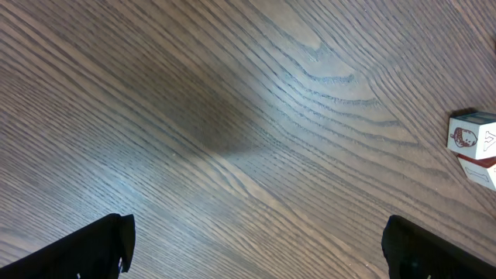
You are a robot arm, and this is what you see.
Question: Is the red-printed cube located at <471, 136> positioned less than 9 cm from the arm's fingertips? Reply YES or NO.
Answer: NO

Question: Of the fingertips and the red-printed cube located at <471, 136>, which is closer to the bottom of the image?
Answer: the fingertips

